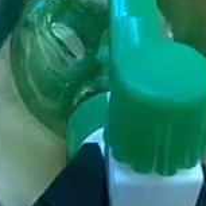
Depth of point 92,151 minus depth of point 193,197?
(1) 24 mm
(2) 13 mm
1
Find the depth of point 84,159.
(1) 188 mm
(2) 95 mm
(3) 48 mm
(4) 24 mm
2
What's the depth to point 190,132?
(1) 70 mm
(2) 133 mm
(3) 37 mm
1
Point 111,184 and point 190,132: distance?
16 mm
